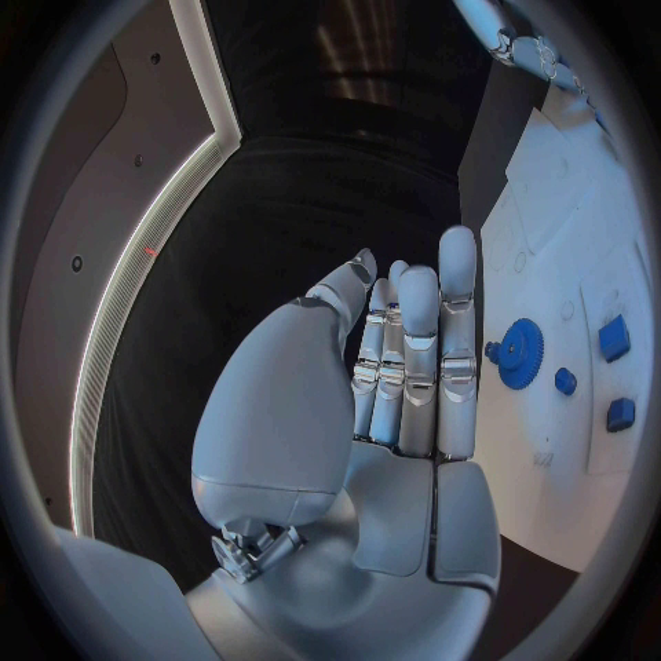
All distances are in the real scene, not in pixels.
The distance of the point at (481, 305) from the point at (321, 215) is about 0.617 m.
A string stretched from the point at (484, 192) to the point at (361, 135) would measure 0.739 m.
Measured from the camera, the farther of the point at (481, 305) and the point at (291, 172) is the point at (291, 172).
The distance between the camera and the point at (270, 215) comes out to 0.753 m.
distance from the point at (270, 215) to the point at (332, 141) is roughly 0.521 m
